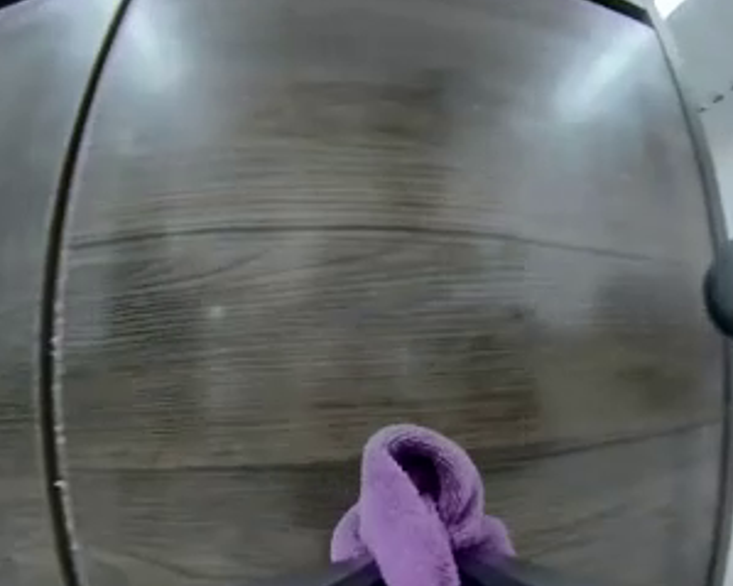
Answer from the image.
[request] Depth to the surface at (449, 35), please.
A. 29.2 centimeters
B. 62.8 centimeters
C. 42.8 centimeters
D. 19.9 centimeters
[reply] D
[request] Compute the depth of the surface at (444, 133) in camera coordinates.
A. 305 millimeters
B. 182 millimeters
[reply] B
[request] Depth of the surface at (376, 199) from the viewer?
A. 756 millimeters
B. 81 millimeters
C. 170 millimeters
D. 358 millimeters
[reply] C
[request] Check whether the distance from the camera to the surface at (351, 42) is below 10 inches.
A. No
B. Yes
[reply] B
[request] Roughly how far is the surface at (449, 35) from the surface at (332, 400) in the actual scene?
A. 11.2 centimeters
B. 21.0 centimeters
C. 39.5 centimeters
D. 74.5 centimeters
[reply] B
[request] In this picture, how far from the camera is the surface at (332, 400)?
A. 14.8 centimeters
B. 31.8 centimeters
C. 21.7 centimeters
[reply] A
